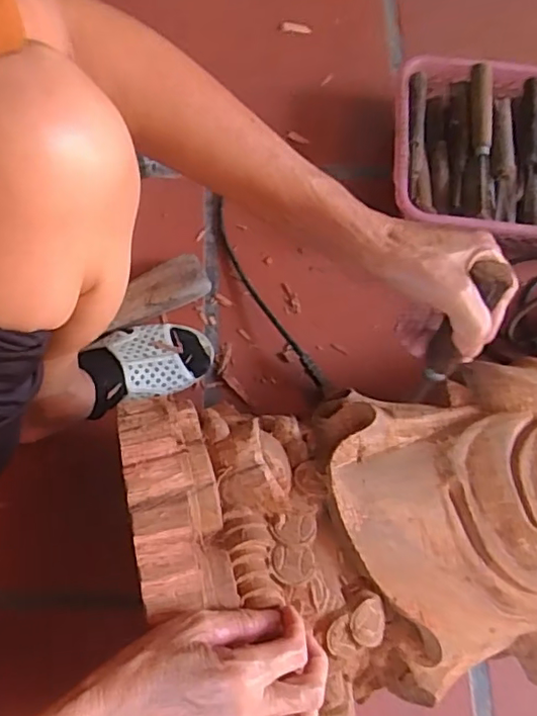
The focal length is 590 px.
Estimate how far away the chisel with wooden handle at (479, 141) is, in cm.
69.0
